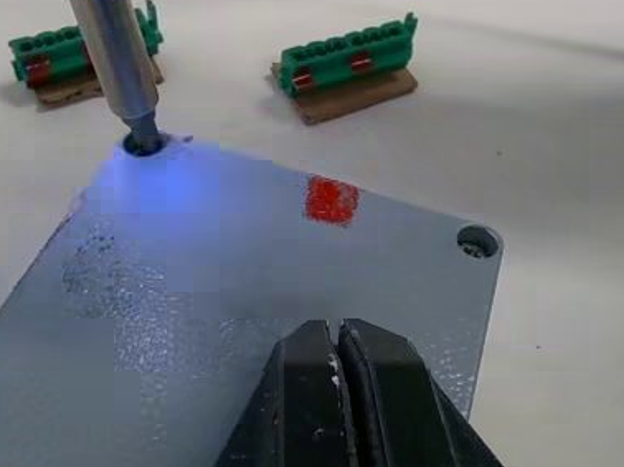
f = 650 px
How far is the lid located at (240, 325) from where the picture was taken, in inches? About 3.9 inches from the camera.
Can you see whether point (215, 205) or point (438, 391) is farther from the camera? Point (215, 205) is farther.
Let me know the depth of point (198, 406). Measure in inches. About 3.5 inches from the camera.
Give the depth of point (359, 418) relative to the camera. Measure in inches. 2.9 inches or so.
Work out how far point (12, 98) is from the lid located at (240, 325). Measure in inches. It comes to 5.6 inches.
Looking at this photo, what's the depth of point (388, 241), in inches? Maybe 4.4 inches.
